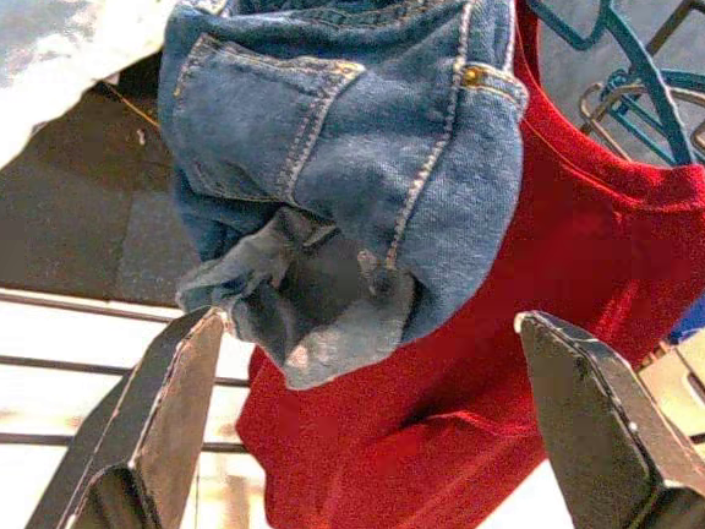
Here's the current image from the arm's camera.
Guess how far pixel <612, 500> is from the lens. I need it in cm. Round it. 8
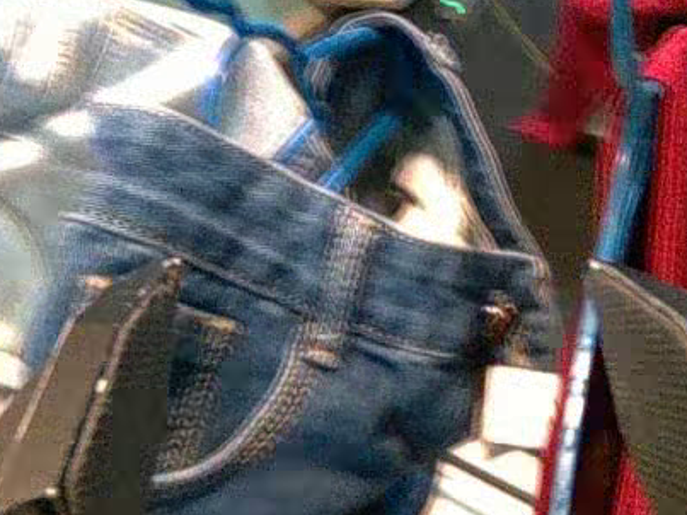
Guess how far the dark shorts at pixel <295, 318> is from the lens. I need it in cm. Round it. 21
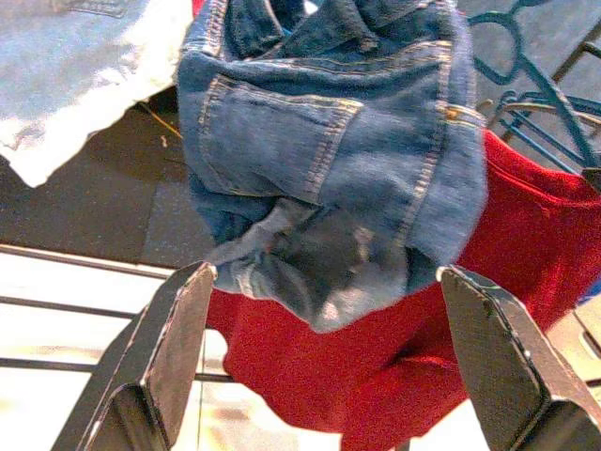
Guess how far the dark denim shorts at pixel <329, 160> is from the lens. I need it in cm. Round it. 24
